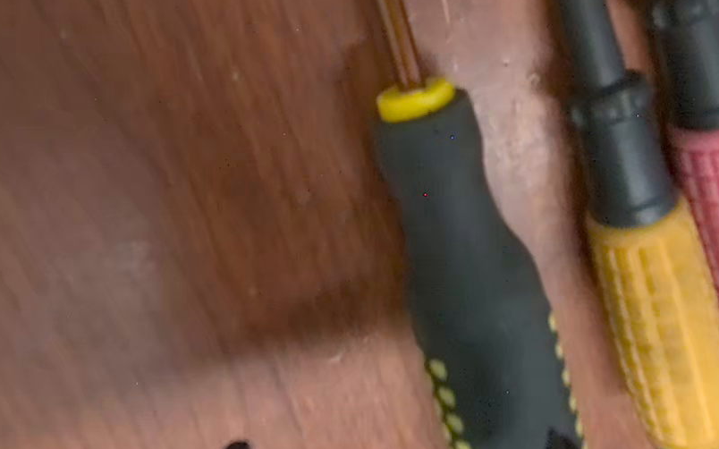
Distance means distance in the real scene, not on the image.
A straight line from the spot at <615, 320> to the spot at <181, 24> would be 100 millimeters long.
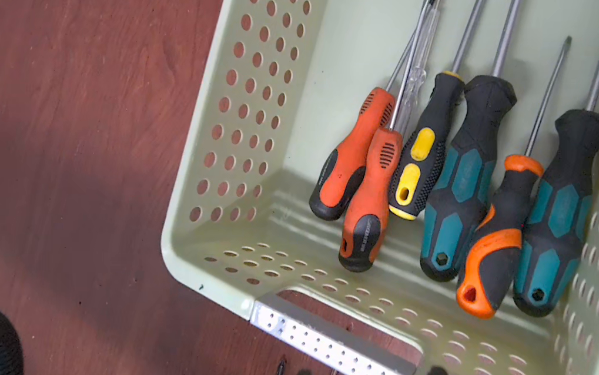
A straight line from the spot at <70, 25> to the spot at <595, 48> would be 450 millimeters long.
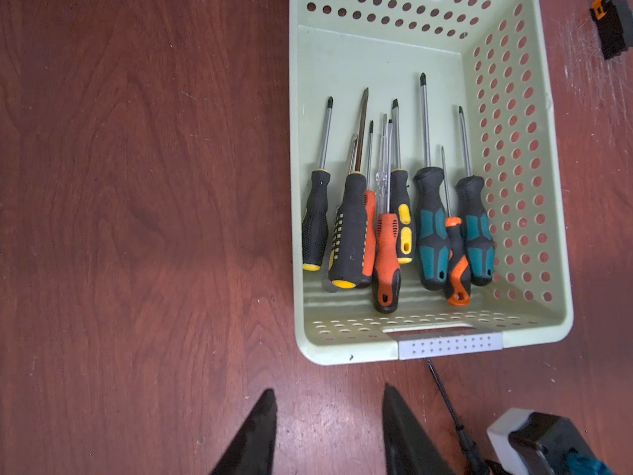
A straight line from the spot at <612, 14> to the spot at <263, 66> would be 458 millimeters long.
